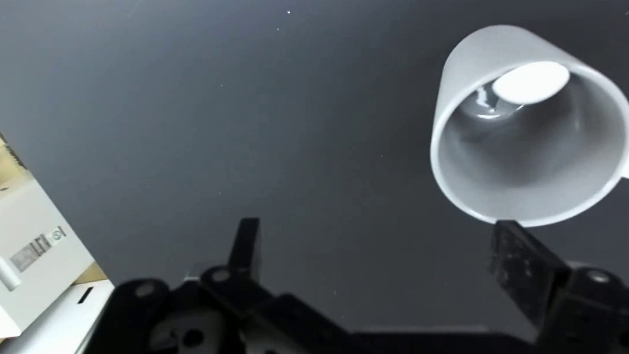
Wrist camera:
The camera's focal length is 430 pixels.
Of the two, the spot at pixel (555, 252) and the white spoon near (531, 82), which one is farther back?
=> The spot at pixel (555, 252), I'd say.
